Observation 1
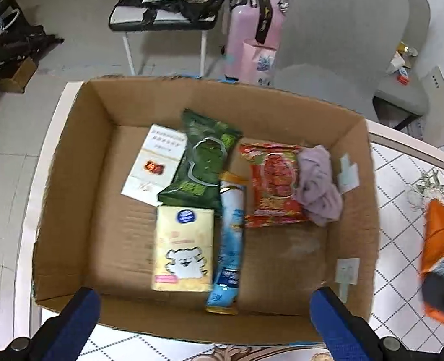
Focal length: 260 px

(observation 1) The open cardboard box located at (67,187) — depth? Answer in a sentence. The photo places the open cardboard box located at (67,187) at a depth of 250 mm.
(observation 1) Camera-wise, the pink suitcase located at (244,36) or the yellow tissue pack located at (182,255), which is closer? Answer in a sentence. Out of the pink suitcase located at (244,36) and the yellow tissue pack located at (182,255), closest to the camera is the yellow tissue pack.
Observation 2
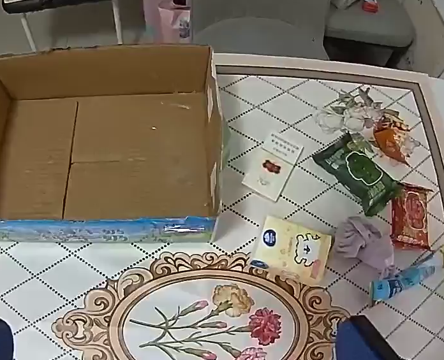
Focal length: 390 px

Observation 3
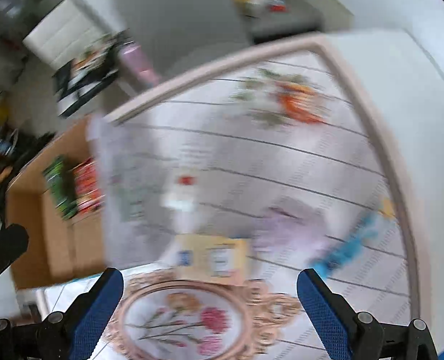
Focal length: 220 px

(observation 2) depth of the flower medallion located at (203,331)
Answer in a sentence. From where the picture was taken, the flower medallion located at (203,331) is about 477 mm away.
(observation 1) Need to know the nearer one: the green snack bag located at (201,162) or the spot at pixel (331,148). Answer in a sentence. Weighing the green snack bag located at (201,162) against the spot at pixel (331,148) for camera distance, the nearer is the green snack bag located at (201,162).
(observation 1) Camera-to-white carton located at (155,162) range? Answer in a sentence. The white carton located at (155,162) sits 328 mm from the camera.
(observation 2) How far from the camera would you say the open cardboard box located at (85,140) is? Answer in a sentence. From where the picture was taken, the open cardboard box located at (85,140) is about 564 mm away.
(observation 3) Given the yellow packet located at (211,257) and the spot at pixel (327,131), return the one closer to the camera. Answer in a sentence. Of the yellow packet located at (211,257) and the spot at pixel (327,131), the shallower in depth is the yellow packet located at (211,257).
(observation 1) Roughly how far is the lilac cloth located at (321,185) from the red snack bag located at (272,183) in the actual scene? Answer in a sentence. A straight line from the lilac cloth located at (321,185) to the red snack bag located at (272,183) would be 61 mm long.
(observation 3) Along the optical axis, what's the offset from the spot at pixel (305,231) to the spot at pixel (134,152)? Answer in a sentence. Measured from the camera, the spot at pixel (134,152) sits behind the spot at pixel (305,231) by 135 mm.
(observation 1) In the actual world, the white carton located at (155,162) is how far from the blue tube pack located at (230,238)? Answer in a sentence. The white carton located at (155,162) and the blue tube pack located at (230,238) sit about 136 mm from each other.
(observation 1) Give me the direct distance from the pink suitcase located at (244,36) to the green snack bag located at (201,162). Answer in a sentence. The real-world distance between the pink suitcase located at (244,36) and the green snack bag located at (201,162) is approximately 829 mm.
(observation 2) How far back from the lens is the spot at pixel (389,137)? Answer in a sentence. Looking through the camera, the spot at pixel (389,137) is about 579 mm away.
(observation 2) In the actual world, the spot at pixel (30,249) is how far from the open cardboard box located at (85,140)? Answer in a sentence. The distance of the spot at pixel (30,249) from the open cardboard box located at (85,140) is about 183 mm.
